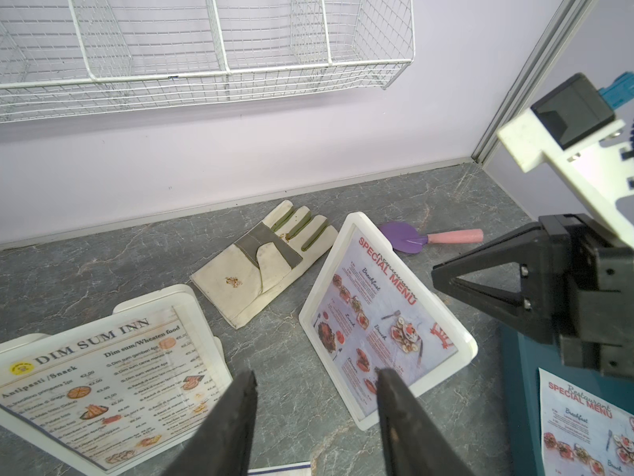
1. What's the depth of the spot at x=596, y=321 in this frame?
About 14.8cm.
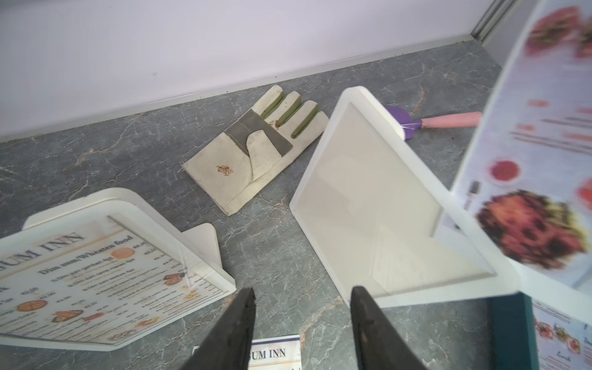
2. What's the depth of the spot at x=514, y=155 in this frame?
About 10.7cm.
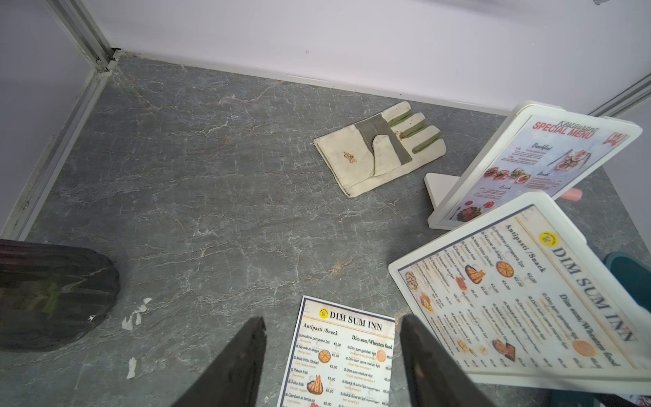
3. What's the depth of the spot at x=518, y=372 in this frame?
About 24.2cm.
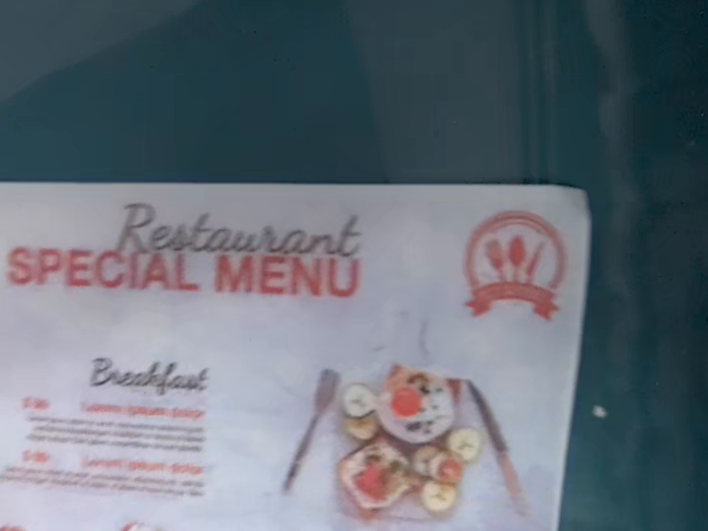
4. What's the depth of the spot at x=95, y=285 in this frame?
About 14.8cm.
